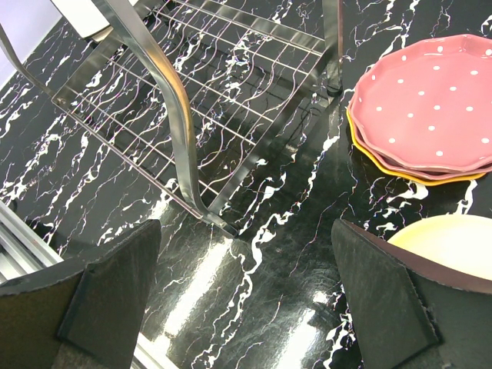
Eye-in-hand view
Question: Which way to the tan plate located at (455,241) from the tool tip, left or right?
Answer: Right.

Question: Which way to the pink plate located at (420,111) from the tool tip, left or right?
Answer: Right.

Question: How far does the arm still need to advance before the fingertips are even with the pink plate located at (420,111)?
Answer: Roughly 21.7 centimeters ahead of the tips.

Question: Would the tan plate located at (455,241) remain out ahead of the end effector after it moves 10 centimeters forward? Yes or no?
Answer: no

